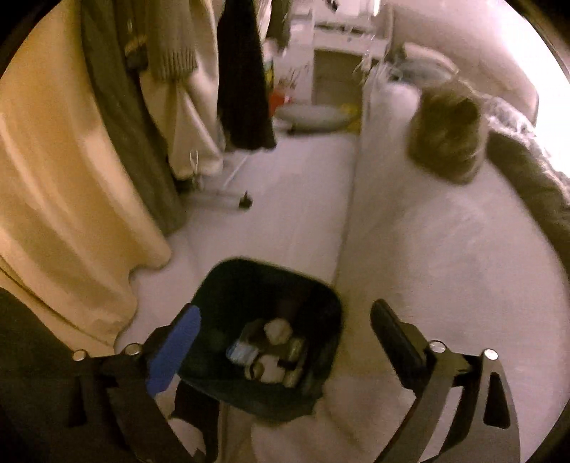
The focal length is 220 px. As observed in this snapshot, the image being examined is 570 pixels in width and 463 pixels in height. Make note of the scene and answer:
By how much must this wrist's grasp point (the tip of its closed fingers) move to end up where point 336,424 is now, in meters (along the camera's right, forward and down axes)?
(0.048, 0.020, 0.140)

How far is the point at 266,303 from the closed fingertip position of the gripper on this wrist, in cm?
36.5

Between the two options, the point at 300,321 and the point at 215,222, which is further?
the point at 215,222

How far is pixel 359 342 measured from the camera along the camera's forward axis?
21.1cm

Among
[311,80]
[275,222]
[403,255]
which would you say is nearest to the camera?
[403,255]

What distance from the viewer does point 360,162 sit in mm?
723

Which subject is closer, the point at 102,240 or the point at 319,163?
the point at 102,240

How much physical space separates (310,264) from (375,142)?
421 millimetres

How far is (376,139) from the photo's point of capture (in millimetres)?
558

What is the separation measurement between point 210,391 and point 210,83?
566 millimetres

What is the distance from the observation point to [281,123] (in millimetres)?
1199

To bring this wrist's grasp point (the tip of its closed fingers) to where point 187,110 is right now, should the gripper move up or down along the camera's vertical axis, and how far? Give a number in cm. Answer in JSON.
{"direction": "up", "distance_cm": 31.5}

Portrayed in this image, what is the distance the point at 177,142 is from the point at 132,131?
0.476ft

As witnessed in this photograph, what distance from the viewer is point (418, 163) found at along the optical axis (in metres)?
0.293

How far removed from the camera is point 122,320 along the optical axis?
0.497m

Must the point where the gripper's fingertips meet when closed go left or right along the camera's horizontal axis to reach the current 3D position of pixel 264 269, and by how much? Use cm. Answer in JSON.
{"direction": "left", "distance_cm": 3.3}

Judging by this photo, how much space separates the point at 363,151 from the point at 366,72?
35.51 inches

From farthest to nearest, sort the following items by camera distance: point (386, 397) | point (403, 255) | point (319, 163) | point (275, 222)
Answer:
point (319, 163)
point (275, 222)
point (403, 255)
point (386, 397)

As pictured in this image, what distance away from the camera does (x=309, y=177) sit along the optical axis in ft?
3.061

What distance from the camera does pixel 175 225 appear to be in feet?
2.391

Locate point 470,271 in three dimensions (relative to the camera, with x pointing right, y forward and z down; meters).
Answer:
(0.184, 0.157, 0.031)

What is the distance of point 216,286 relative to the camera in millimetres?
363

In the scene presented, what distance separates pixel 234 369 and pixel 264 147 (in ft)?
1.900

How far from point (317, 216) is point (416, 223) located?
1.875ft

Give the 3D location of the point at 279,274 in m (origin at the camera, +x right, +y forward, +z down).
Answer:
(-0.008, 0.343, 0.054)

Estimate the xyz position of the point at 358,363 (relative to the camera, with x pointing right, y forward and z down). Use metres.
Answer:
(0.075, 0.187, 0.124)
